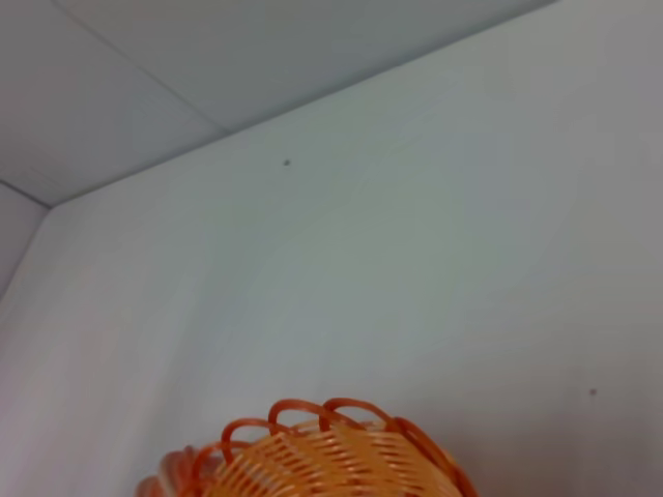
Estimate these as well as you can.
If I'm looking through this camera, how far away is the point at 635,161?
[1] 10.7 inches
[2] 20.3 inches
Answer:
[1] 10.7 inches
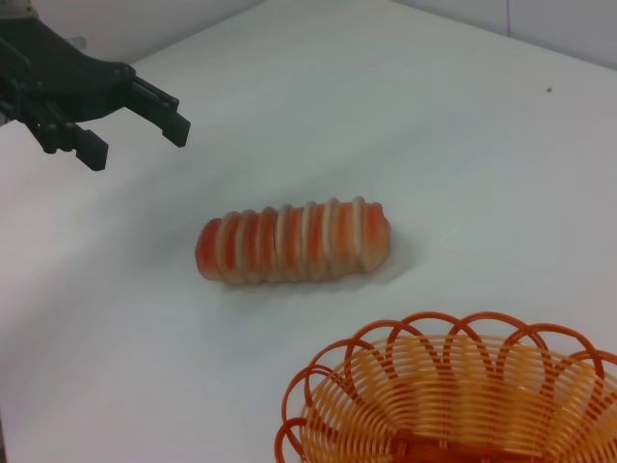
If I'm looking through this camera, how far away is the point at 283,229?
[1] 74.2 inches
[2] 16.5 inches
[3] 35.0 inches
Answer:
[2] 16.5 inches
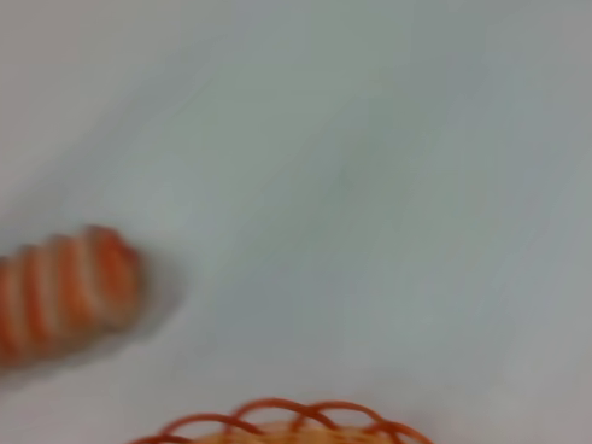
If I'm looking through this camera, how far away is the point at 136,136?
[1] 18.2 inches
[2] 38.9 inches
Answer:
[1] 18.2 inches
